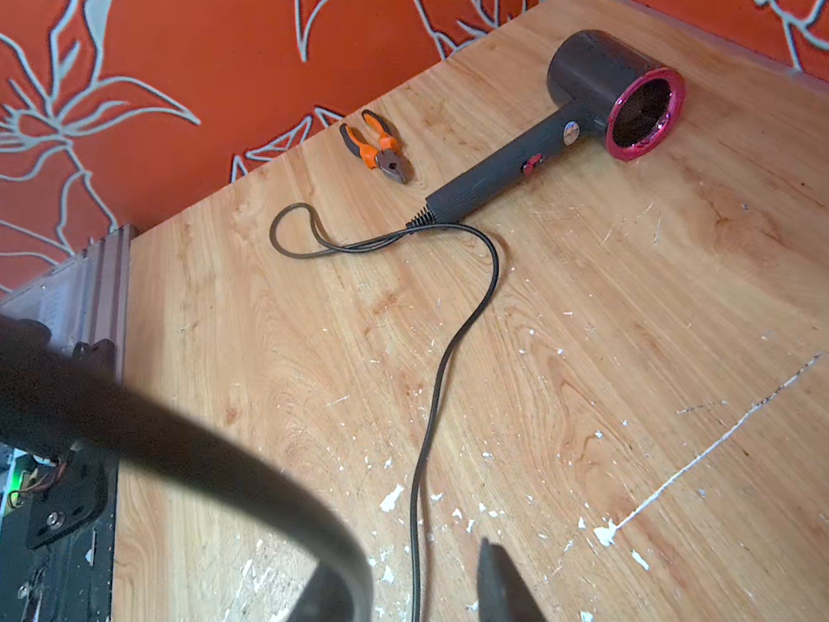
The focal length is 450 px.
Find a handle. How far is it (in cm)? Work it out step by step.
Location: (539, 144)
Opposite edges: (431, 216), (583, 114)
Apparent size = √((583 − 431)² + (216 − 114)²) = 183 px
Real size ≈ 16.4 cm
Distance = focal length × real size ÷ apparent size = 450 × 16.4 ÷ 183 = 40.3 cm
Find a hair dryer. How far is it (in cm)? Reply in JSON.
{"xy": [620, 96], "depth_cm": 37.9}
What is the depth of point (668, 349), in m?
0.321
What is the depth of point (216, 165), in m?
0.657
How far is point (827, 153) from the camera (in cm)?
36.5
